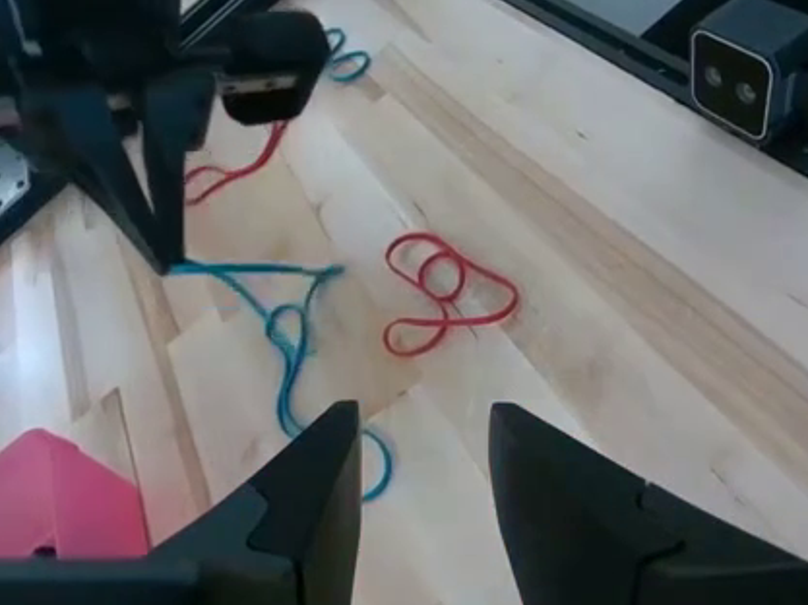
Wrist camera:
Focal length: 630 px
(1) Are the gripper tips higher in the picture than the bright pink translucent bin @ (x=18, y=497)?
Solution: Yes
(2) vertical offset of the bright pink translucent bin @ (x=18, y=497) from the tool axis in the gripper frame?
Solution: 161 mm down
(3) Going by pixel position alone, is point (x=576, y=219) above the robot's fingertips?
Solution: Yes
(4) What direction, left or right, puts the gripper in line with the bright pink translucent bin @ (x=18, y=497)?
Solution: Left
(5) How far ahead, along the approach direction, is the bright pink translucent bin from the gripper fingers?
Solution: 202 mm
